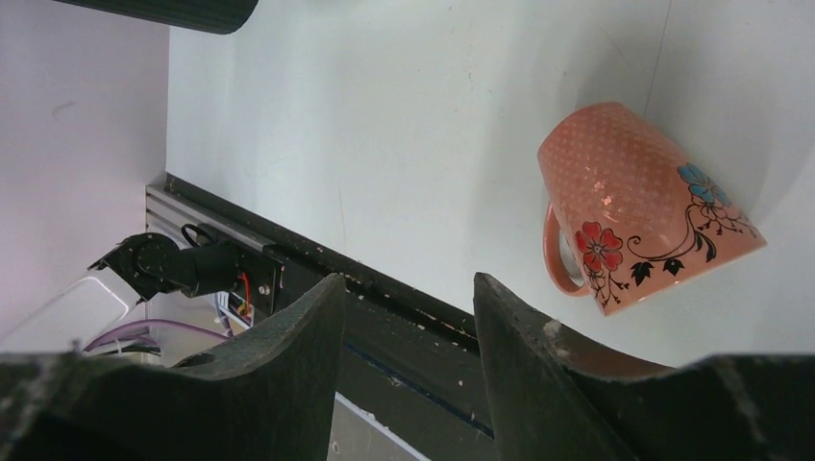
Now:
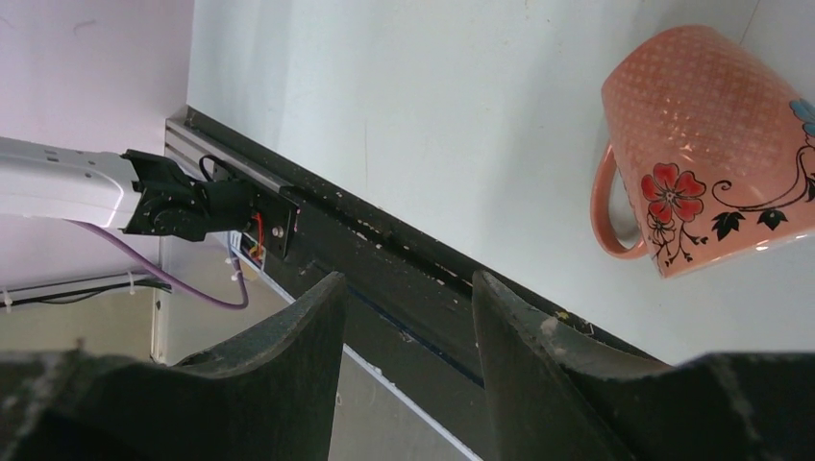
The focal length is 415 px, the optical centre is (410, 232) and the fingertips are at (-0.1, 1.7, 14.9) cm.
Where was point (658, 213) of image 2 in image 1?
[591, 263]
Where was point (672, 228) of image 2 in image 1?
[602, 275]
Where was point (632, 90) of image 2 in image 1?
[559, 159]
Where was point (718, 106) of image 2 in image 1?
[624, 174]
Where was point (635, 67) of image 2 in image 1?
[560, 141]
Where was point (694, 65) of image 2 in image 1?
[604, 140]
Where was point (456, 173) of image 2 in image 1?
[426, 225]
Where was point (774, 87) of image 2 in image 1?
[665, 155]
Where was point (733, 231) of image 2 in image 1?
[647, 278]
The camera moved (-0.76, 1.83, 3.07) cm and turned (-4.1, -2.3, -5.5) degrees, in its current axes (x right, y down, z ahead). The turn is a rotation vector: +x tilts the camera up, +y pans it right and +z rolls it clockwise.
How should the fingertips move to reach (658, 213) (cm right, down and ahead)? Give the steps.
Same point in image 1: (591, 263)
Lens distortion: small
Without the rotation = (591, 263) rotated by (4.1, 2.3, 5.5) degrees = (608, 252)
Shift in x = 608 - 658 = -50 px
Pixels from centre = 608 - 410 = 198 px
Depth = (focal length * move right - pixels from centre * move ahead) / shift = (415 * (-0.76) - 198 * 3.07) / (-50) = (-315.4 - 607.86) / (-50) = -923.26 / (-50) = 18.5 cm
Right of the camera: about 11.2 cm
Down from the camera: about -0.8 cm
From the fingertips = (right, down, depth) - fingertips = (11.2, -0.8, 18.5) - (-0.1, 1.7, 14.9) = (11.3, -2.5, 3.6) cm
Between the fingers? no
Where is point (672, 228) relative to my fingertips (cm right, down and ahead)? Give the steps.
Same point in image 1: (602, 275)
Lens distortion: small
Without the rotation = (602, 275) rotated by (4.1, 2.3, 5.5) degrees = (618, 265)
Shift in x = 618 - 672 = -54 px
Pixels from centre = 618 - 410 = 208 px
Depth = (focal length * move right - pixels from centre * move ahead) / shift = (415 * (-0.76) - 208 * 3.07) / (-54) = (-315.4 - 638.56) / (-54) = -953.96 / (-54) = 17.7 cm
Right of the camera = (x - centre x) * depth / focal length = (672 - 410) * 17.7 / 415 = 11.2 cm
Down from the camera = (y - centre y) * depth / focal length = (228 - 232) * 17.7 / 415 = -0.2 cm
From the fingertips = (right, down, depth) - fingertips = (11.2, -0.2, 17.7) - (-0.1, 1.7, 14.9) = (11.3, -1.9, 2.8) cm
Between the fingers? no
